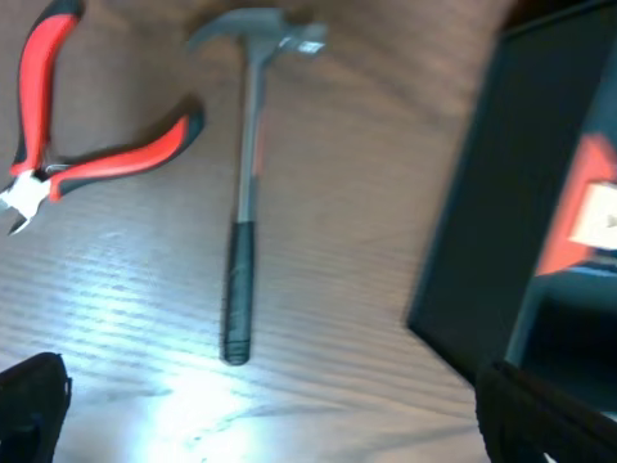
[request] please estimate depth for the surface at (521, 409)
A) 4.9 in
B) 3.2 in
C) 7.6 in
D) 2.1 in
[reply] B
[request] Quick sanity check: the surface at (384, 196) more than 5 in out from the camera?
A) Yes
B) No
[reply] A
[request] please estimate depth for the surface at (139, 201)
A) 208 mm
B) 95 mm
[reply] A
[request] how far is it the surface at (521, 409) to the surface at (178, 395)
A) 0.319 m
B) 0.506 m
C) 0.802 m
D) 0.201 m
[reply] D
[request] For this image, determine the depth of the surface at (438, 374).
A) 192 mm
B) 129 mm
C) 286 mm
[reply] C
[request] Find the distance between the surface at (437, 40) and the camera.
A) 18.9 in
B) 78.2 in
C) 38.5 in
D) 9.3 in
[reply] D
